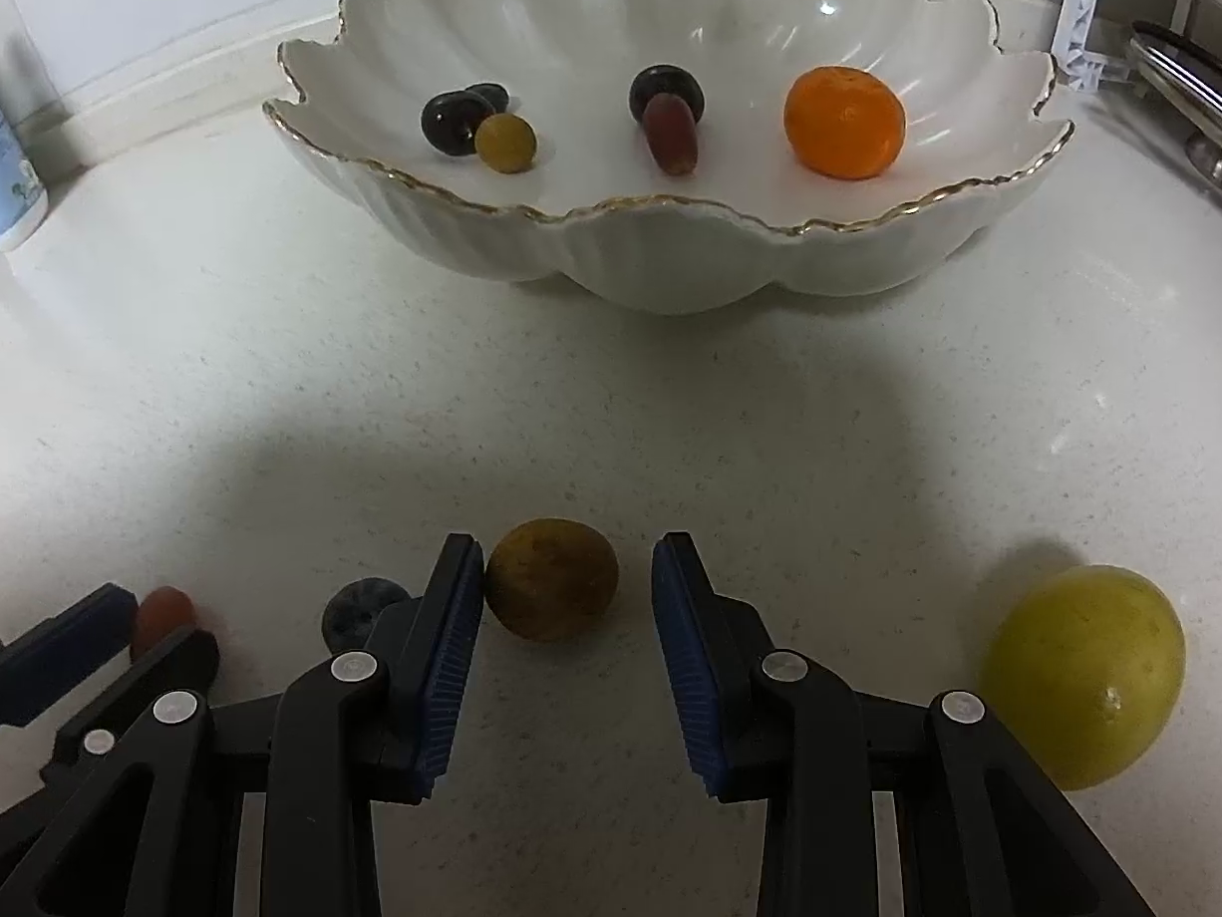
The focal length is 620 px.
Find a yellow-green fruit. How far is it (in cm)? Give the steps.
Position in the image: (555, 570)
Opposite edges: (551, 518), (551, 640)
Size in the image = 640 − 518 = 122 px
Actual size ≈ 2.5 cm
Distance from the camera = focal length × actual size ÷ size in the image = 620 × 2.5 ÷ 122 = 12.7 cm
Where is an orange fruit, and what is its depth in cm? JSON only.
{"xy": [843, 116], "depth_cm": 18.2}
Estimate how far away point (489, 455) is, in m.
0.159
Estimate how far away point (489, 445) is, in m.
0.161
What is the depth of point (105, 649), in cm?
11.0
